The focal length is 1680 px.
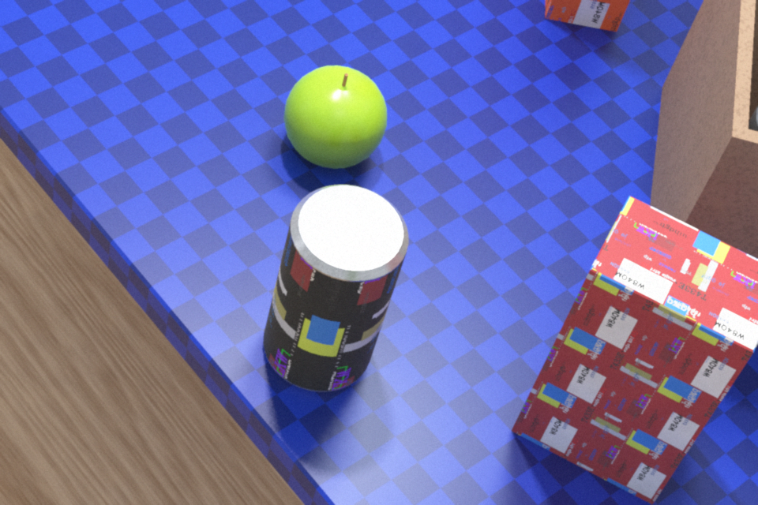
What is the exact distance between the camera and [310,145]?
3.495 feet

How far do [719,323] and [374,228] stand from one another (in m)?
0.193

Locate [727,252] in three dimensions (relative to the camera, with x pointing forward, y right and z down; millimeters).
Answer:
(898, 186, 0)

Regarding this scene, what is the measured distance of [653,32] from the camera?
123.6 centimetres

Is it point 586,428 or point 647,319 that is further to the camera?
point 586,428

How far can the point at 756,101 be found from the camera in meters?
1.186

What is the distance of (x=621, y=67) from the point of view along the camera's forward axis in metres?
1.208

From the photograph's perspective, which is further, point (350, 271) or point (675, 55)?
point (675, 55)

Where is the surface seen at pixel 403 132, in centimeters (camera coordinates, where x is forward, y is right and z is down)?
(113.1, 1.7, -8.1)

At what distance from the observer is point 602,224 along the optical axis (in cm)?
111.6

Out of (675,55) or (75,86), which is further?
(675,55)

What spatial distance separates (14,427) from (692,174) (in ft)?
2.963

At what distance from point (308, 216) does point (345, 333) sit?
0.073 m

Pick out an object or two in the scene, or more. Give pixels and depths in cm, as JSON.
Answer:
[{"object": "can", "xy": [334, 286], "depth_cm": 90.8}]

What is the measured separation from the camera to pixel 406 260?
106.7cm

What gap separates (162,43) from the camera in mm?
1139

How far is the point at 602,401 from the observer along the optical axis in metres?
0.946

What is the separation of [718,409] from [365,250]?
274 mm
